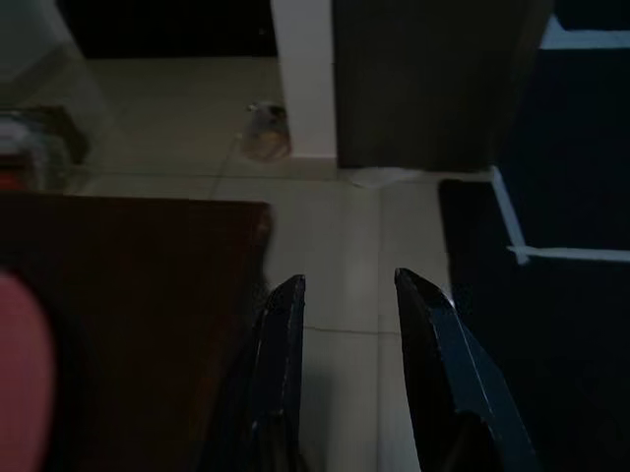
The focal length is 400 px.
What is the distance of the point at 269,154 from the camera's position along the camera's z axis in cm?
130.0

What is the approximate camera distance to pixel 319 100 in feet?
3.49

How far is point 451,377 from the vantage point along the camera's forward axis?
69 millimetres

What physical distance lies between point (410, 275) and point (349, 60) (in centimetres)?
98.2

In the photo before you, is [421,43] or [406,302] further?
[421,43]

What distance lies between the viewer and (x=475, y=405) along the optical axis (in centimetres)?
6.4

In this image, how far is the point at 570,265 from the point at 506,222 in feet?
0.61

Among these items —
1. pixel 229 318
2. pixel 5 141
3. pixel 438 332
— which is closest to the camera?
pixel 438 332

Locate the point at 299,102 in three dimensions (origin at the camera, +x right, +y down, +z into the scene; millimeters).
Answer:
(-53, -357, 1075)

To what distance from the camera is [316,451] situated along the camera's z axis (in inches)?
29.70

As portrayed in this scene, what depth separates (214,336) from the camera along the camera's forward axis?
20.0cm

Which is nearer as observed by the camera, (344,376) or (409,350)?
(409,350)

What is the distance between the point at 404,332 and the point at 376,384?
2.573 feet

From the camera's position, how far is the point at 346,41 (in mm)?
946

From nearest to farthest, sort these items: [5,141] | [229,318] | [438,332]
[438,332], [229,318], [5,141]

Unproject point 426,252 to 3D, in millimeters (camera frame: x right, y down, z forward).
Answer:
(274, 43, 1023)

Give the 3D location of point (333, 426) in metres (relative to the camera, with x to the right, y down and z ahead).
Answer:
(0.027, 0.373, 0.779)

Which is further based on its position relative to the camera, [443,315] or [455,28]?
[455,28]

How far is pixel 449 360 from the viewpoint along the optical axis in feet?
0.23

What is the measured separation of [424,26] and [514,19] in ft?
0.62

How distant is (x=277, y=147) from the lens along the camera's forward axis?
50.56 inches

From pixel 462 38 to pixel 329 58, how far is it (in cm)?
30.8
